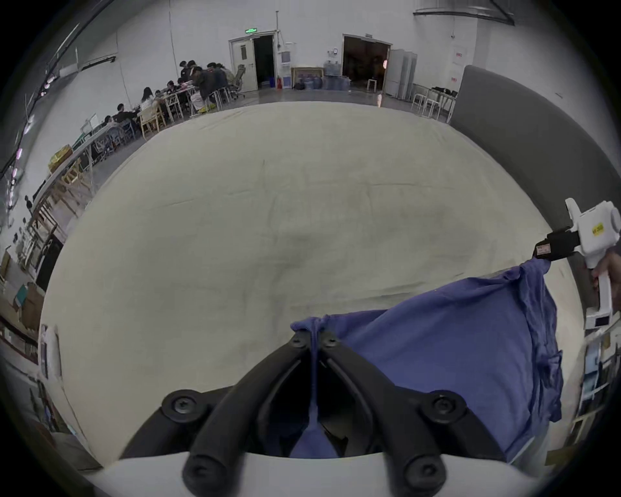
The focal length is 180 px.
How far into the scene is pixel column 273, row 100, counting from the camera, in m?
3.169 meters
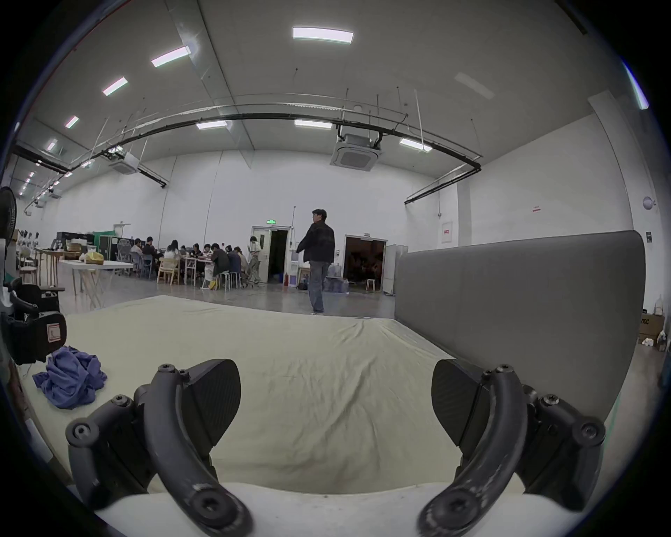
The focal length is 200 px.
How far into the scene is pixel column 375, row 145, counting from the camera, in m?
3.641 meters
